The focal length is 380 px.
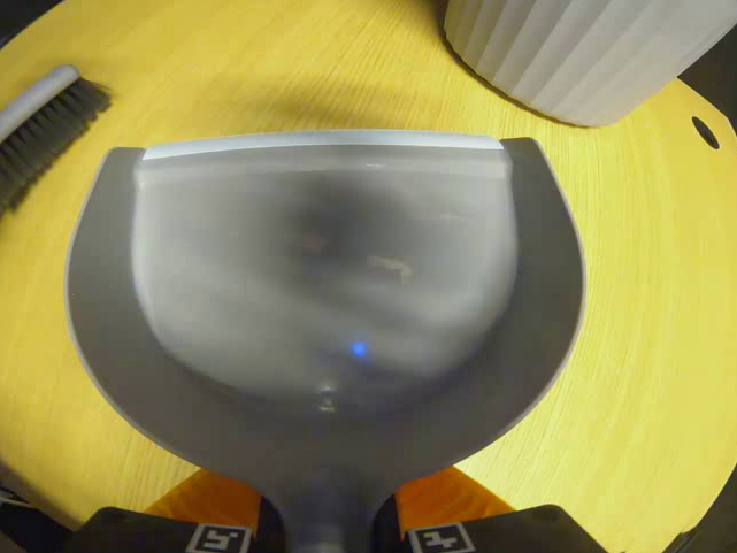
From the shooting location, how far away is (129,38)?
21.6 centimetres

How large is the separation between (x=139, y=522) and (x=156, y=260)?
125 millimetres

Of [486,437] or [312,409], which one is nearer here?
[486,437]

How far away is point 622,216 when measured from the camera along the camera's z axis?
0.732 ft

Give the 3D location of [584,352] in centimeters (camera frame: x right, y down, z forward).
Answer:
(13.7, 5.3, 19.8)

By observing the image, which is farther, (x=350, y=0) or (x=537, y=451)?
(x=350, y=0)

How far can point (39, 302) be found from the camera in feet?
0.548

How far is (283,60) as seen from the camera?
0.222m

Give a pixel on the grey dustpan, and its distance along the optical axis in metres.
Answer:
[327,277], 0.152 metres

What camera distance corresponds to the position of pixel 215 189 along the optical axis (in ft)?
0.502

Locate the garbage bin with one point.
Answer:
(586, 12)

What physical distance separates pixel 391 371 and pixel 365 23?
29.9 cm

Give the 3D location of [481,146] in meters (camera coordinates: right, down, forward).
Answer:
(0.055, -0.069, 0.160)

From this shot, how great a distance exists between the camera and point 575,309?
0.385 ft

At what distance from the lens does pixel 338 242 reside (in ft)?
0.508

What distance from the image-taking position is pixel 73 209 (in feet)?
0.597

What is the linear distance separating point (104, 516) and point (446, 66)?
13.20 inches

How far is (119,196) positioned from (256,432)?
0.432 feet

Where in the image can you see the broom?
(20, 139)

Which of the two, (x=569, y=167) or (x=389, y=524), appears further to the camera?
(x=569, y=167)
